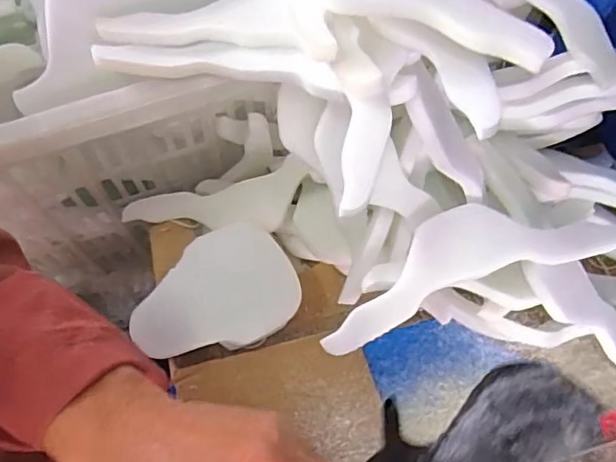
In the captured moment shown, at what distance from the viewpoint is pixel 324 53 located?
1.159 feet

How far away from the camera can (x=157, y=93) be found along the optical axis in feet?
1.407

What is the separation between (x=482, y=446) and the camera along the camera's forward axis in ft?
0.936

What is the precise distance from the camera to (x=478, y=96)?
12.73 inches

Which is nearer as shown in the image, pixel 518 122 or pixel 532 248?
pixel 532 248

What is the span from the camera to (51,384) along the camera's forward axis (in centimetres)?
26.0

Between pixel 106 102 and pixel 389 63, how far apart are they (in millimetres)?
216

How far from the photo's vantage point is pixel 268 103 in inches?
20.90

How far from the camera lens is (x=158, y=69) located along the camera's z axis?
426mm

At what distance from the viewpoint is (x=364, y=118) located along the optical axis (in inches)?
14.01

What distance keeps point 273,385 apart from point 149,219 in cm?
20.2

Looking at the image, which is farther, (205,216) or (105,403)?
(205,216)

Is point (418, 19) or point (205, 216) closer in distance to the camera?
point (418, 19)

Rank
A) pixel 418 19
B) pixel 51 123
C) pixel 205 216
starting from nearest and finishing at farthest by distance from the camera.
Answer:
pixel 418 19, pixel 51 123, pixel 205 216

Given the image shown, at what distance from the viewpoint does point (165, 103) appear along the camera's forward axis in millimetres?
430

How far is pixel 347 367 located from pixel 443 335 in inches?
3.63

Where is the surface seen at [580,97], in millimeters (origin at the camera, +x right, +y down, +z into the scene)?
(219, -108, 468)

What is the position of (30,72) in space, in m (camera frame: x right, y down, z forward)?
(-0.232, -0.132, 0.455)

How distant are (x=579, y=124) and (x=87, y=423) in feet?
1.520

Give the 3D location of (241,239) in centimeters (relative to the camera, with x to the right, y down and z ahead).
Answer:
(-5.8, 0.7, 48.3)

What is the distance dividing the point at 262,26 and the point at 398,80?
0.121 m

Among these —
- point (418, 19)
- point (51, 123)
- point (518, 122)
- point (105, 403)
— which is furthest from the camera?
point (518, 122)

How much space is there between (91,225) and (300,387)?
323 millimetres
